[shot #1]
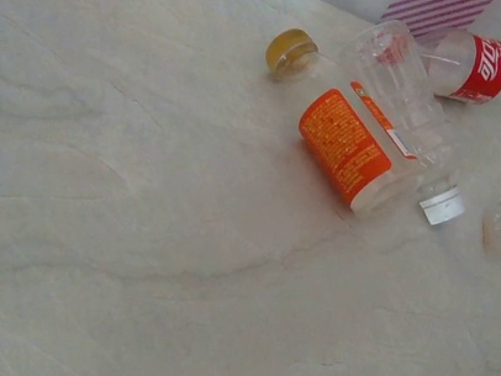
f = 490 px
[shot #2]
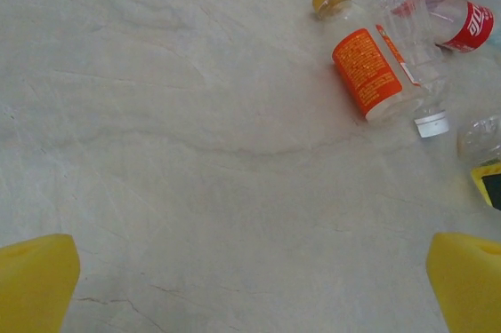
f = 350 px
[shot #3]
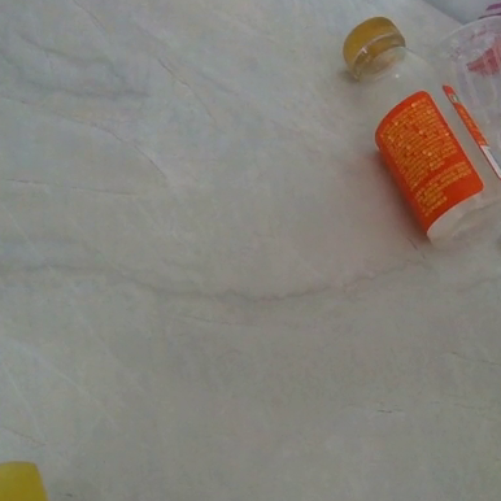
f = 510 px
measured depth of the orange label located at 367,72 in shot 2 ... 328 mm.
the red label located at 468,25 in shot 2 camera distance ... 427 mm.
